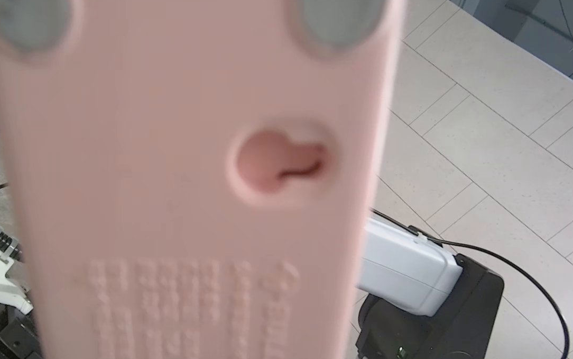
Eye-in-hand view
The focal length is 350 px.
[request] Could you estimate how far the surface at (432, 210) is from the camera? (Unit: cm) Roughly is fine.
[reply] I'd estimate 87 cm.
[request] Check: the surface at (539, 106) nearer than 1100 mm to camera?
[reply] yes
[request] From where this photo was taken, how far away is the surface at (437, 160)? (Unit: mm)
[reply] The depth is 899 mm.
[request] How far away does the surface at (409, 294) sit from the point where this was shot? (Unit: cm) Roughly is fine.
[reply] Roughly 32 cm from the viewpoint.
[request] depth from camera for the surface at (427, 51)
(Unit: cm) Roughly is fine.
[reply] It's about 97 cm away.
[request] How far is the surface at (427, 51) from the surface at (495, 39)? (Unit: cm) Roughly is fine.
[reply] Approximately 13 cm.
